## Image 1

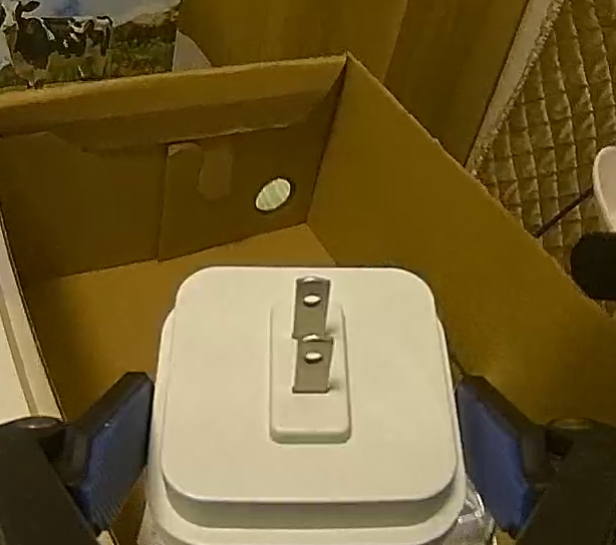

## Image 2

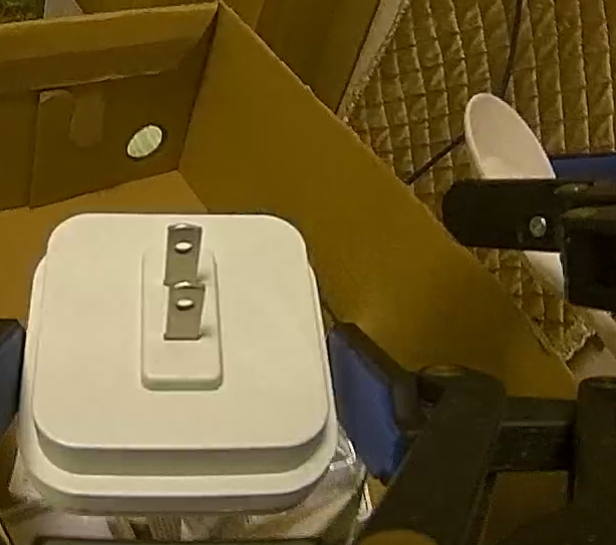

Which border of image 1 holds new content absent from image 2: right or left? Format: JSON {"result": "left"}
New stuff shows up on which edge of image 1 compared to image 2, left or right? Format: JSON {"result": "left"}
